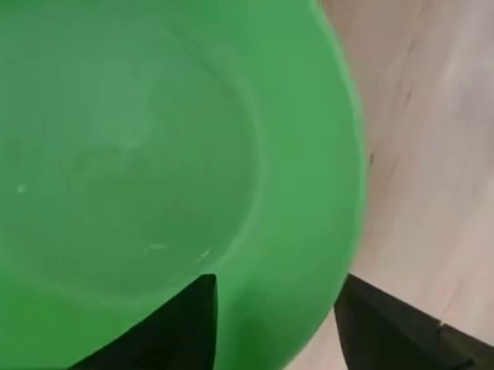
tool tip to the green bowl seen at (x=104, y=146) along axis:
23 millimetres
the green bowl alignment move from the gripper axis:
left 51 millimetres, then up 37 millimetres
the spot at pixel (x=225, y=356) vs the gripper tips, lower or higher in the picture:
lower
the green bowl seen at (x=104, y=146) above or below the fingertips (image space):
above
